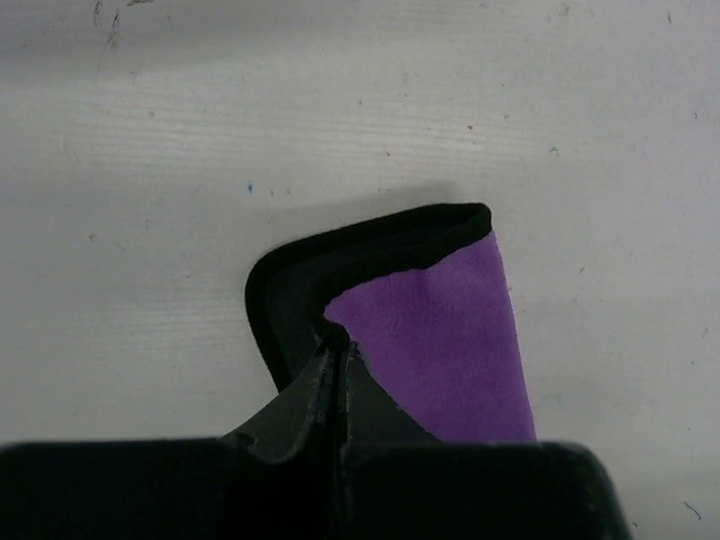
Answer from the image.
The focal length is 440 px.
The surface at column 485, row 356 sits 0.221 m from the camera.
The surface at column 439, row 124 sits 0.219 m from the camera.
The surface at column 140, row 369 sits 0.223 m from the camera.
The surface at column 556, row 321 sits 0.255 m from the camera.
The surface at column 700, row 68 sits 0.235 m from the camera.
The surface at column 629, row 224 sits 0.249 m from the camera.
